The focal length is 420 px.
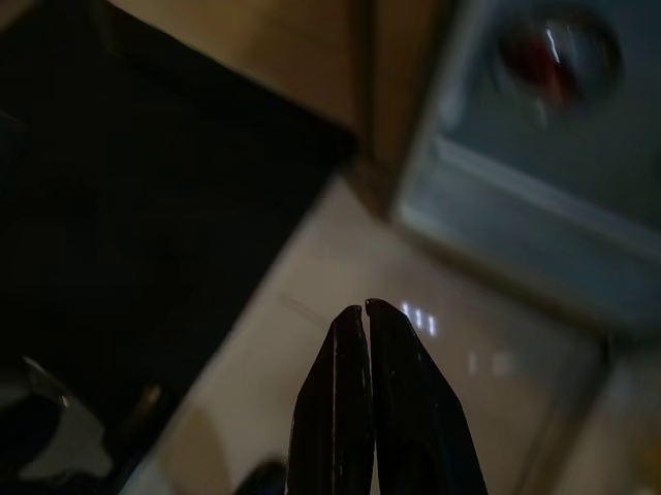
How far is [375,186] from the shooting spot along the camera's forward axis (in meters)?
0.887

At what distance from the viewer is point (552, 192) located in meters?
0.634

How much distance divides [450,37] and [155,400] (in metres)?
0.713

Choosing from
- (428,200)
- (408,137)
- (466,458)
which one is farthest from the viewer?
(428,200)

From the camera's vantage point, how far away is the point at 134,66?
96.5cm

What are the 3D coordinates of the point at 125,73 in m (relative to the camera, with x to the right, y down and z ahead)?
(-0.472, -0.389, 0.958)

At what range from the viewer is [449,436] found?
66 mm

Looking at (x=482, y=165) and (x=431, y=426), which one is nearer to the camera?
(x=431, y=426)

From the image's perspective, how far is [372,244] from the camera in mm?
845

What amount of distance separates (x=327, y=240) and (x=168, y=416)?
43.1cm

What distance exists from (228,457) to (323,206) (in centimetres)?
49.4

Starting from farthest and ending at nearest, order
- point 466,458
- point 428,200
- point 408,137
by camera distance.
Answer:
1. point 428,200
2. point 408,137
3. point 466,458

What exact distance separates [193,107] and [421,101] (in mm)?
608

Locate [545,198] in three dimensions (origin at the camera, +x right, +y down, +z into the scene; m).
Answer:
(0.336, -0.069, 0.652)

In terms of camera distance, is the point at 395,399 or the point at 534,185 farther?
the point at 534,185

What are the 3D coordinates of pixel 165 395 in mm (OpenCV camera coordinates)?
(-293, 272, 741)

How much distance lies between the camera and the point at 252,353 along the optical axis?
766 mm

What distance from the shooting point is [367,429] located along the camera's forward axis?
0.068 metres

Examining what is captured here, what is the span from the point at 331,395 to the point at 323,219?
789mm

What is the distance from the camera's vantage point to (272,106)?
0.940m

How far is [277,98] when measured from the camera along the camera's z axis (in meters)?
0.947

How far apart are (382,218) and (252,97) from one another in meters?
0.407

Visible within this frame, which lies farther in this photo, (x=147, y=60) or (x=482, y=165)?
(x=147, y=60)
